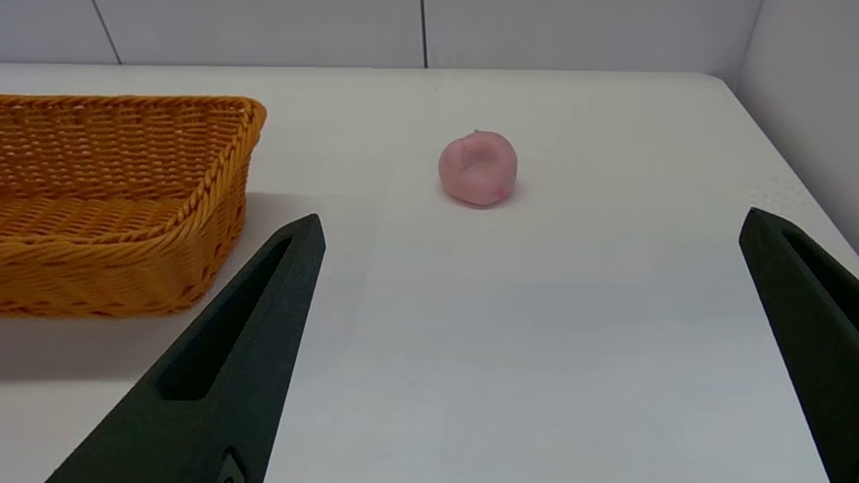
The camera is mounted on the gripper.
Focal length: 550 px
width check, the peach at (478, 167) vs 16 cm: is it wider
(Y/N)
N
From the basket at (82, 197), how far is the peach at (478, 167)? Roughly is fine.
33 cm
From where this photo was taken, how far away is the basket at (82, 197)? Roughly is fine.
46 cm
